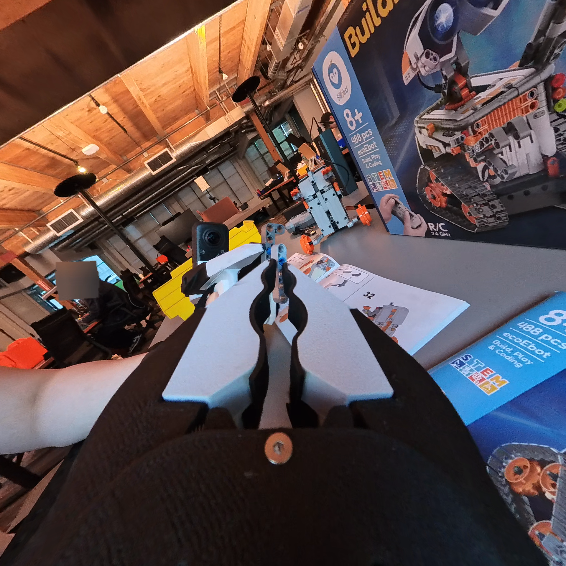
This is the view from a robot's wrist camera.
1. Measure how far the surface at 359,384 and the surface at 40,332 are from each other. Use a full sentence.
A straight line from the surface at 359,384 to the surface at 40,332 would be 2.72 metres long.
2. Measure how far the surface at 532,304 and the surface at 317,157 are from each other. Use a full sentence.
A straight line from the surface at 532,304 to the surface at 317,157 would be 3.64 metres long.
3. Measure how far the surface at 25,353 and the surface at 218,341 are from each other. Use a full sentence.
A straight line from the surface at 25,353 to the surface at 218,341 would be 3.52 metres long.
